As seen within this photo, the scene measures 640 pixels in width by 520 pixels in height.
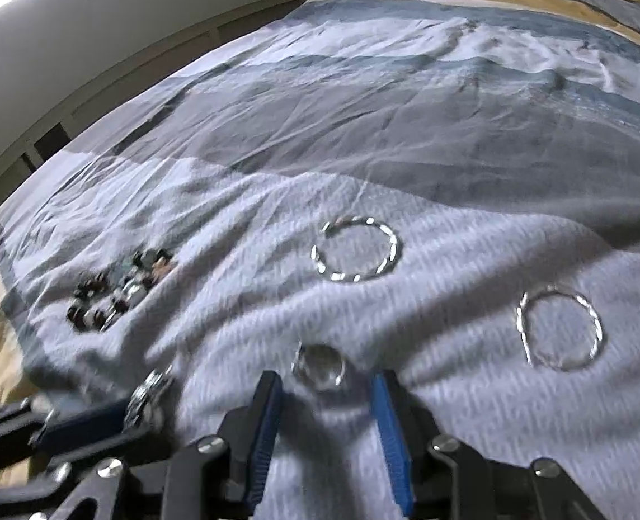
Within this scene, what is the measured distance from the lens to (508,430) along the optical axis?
3.44 inches

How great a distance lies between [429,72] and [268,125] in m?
0.169

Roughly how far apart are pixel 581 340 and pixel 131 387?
19.2 centimetres

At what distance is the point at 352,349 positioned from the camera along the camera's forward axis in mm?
122

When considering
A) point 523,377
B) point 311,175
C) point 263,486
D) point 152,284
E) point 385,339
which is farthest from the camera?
point 311,175

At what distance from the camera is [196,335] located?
0.476 feet

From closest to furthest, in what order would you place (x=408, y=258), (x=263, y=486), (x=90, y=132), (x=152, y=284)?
(x=263, y=486)
(x=408, y=258)
(x=152, y=284)
(x=90, y=132)

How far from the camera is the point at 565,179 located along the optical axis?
15.4 cm

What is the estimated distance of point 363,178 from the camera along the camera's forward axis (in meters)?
0.190

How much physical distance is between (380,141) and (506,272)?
0.127 meters

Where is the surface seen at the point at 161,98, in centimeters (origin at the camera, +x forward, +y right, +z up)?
(49.3, -26.8, 27.9)

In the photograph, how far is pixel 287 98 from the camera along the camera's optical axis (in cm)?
31.4

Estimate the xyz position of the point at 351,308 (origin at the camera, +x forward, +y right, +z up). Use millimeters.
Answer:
(134, 12, -19)

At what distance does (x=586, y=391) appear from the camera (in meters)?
0.086

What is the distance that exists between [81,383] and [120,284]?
0.067m

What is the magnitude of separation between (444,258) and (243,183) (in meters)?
0.142

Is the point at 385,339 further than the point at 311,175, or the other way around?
the point at 311,175

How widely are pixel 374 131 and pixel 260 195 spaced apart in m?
0.093

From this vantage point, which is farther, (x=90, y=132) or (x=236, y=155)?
(x=90, y=132)

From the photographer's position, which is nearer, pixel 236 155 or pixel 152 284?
pixel 152 284

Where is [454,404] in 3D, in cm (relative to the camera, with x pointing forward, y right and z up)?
(9.9, 4.4, -4.7)

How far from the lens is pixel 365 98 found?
0.275 metres

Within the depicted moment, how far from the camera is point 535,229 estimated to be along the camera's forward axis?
134 mm
